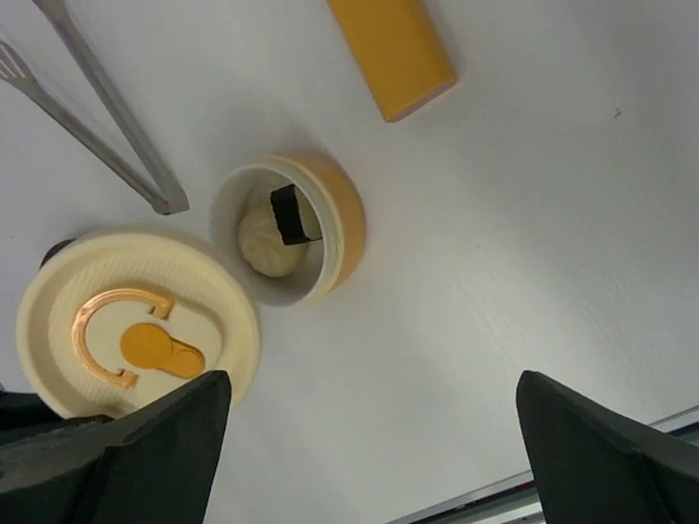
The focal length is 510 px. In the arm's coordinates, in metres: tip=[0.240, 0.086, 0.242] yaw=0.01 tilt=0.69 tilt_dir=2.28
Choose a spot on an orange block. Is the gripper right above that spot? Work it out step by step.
Orange block: pixel (391, 38)
Spot straight below the gripper: (537, 237)
Gap right in the picture ≈ -0.095 m
Gap up in the picture ≈ 0.122 m
Picture right, in the arm's axes = (cos(yaw), sin(yaw)) = (cos(0.01), sin(0.01)) = (1.000, 0.010)
Picture up, in the arm's axes = (-sin(yaw), cos(yaw)) = (-0.010, 1.000)
Move = gap right · picture right + gap up · picture up = -0.095 · (1.000, 0.010) + 0.122 · (-0.010, 1.000) = (-0.096, 0.121) m
Goal = tip + move = (0.240, 0.086) + (-0.096, 0.121) = (0.144, 0.207) m
Distance to move = √((-0.096)² + 0.121²) = 0.154 m
Lined up (within 0.02 m)? 0.154 ≥ 0.02, so no
